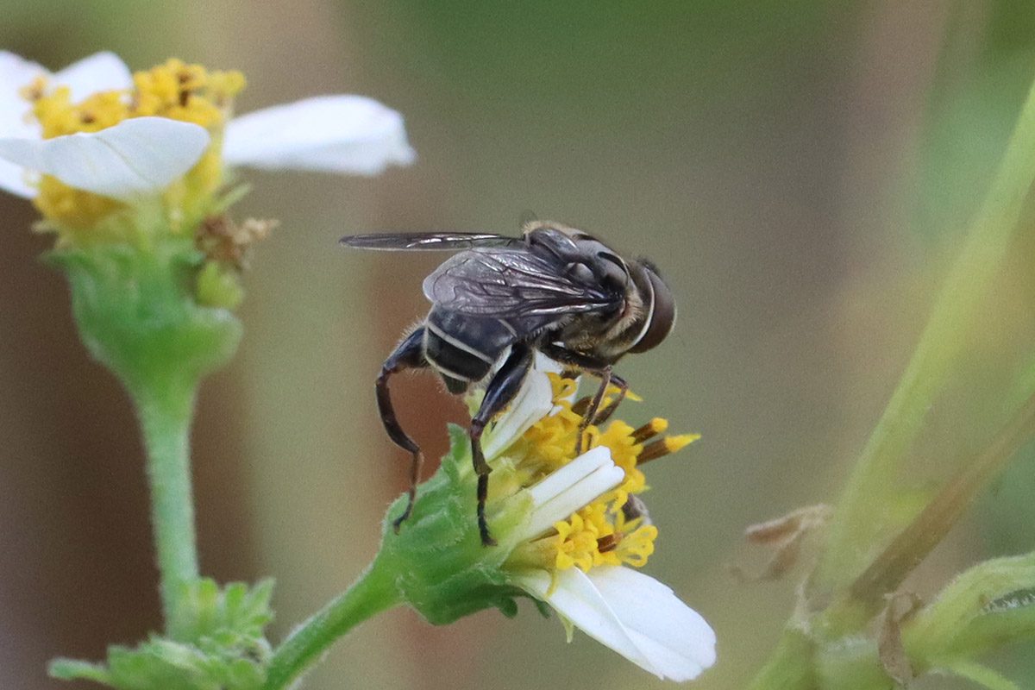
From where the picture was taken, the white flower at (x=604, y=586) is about 5.8 cm away.
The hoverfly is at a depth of 6.0 cm.
